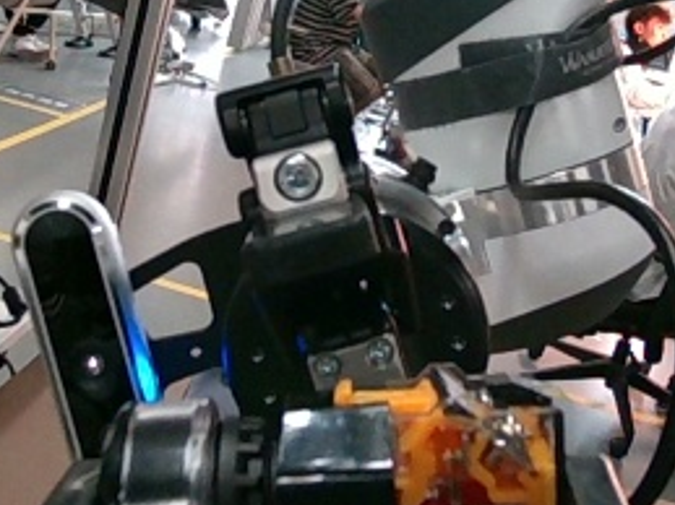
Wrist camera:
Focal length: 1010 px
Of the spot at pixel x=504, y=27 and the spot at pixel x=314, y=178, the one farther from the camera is the spot at pixel x=504, y=27.
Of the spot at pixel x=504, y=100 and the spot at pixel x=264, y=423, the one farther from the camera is the spot at pixel x=504, y=100.
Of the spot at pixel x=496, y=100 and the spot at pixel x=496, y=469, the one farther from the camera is the spot at pixel x=496, y=100.
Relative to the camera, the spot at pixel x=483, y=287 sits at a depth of 15.7 in.
